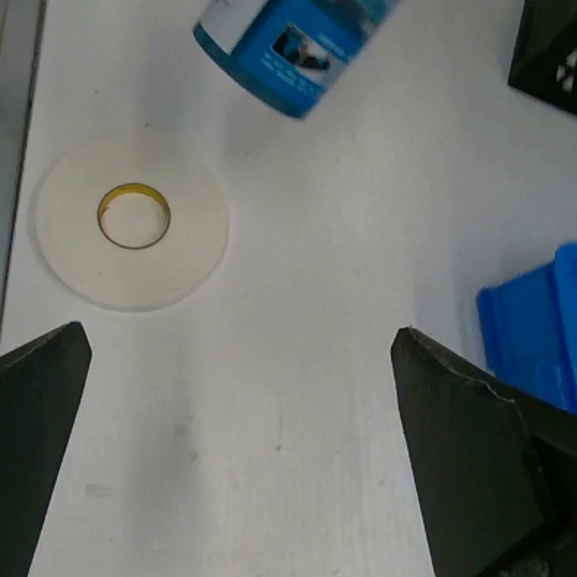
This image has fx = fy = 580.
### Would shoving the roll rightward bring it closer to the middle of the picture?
yes

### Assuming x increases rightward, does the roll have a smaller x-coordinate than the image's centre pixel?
yes

